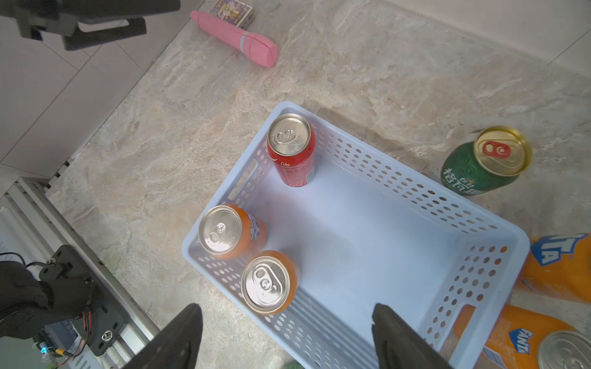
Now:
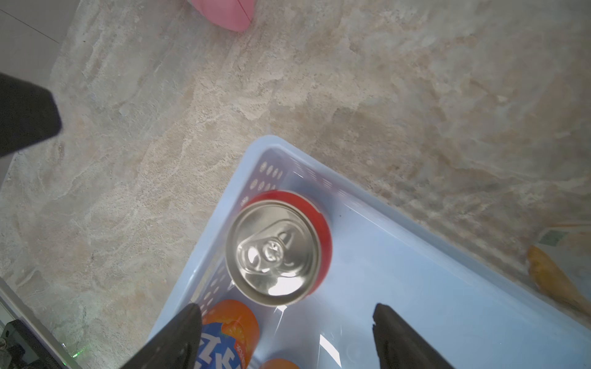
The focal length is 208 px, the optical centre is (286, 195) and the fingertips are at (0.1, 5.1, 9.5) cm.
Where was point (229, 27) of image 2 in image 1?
[263, 64]
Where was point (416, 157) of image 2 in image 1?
[362, 133]
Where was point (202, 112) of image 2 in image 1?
[240, 107]
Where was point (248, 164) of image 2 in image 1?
[273, 116]
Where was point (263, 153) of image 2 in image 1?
[282, 110]
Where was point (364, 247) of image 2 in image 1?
[335, 182]
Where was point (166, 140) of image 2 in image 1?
[214, 122]
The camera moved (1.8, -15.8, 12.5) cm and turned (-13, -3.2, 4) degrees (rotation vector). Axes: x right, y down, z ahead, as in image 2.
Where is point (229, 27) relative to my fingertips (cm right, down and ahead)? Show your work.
In image 1: (263, 64)
Lens distortion: small, but non-square pixels can throw off triangulation
Estimated depth ≈ 22.7 cm
Right of the camera ≈ -6.2 cm
Down from the camera ≈ -17.2 cm
From the fingertips = (right, down, depth) − fingertips = (-6.2, -17.2, 22.7) − (0.1, 5.1, 9.5) = (-6.3, -22.3, 13.2) cm
Is that point where the fingertips would close? no
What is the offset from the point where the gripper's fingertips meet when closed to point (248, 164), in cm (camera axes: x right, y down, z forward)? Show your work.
In image 1: (273, 116)
Lens distortion: small, but non-square pixels can throw off triangulation
Estimated depth ≈ 15.1 cm
Right of the camera ≈ -2.8 cm
Down from the camera ≈ -2.1 cm
From the fingertips = (right, down, depth) − fingertips = (-2.8, -2.1, 15.1) − (0.1, 5.1, 9.5) = (-2.9, -7.2, 5.6) cm
Is that point where the fingertips would close? no
